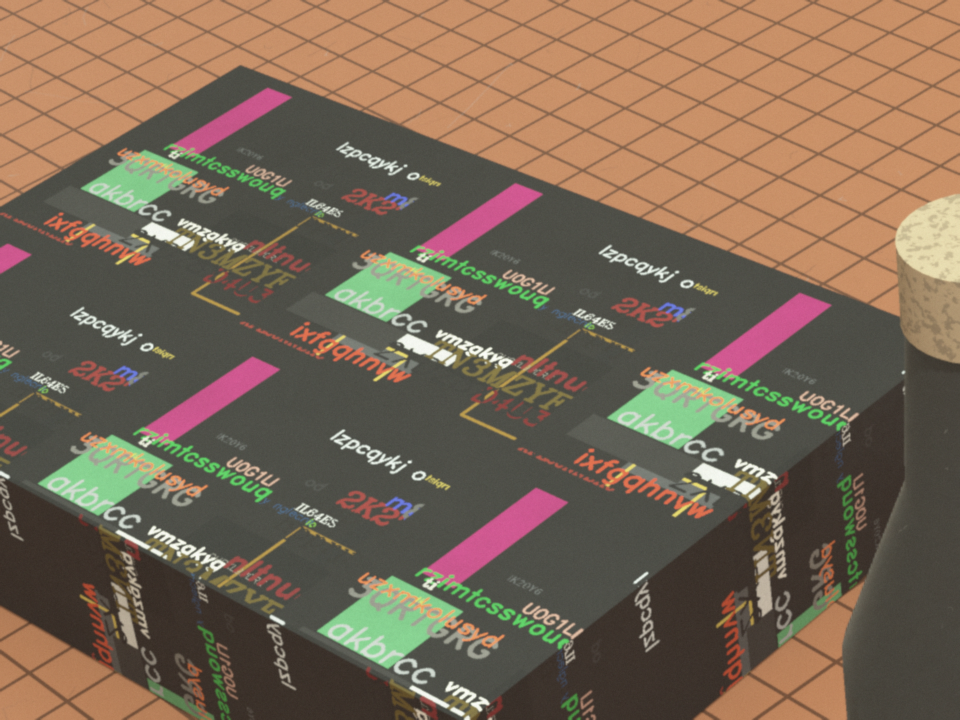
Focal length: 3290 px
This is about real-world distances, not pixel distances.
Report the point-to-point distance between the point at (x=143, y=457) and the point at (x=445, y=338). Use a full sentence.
Between the point at (x=143, y=457) and the point at (x=445, y=338), the distance is 3.5 in.
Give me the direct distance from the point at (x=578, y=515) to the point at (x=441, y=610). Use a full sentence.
The real-world distance between the point at (x=578, y=515) and the point at (x=441, y=610) is approximately 1.9 in.
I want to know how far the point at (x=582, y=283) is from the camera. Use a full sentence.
Along the camera's viewing axis, the point at (x=582, y=283) is 35.7 in out.
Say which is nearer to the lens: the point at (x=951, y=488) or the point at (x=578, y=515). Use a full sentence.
In the depth comparison of the point at (x=951, y=488) and the point at (x=578, y=515), the closer one is the point at (x=951, y=488).
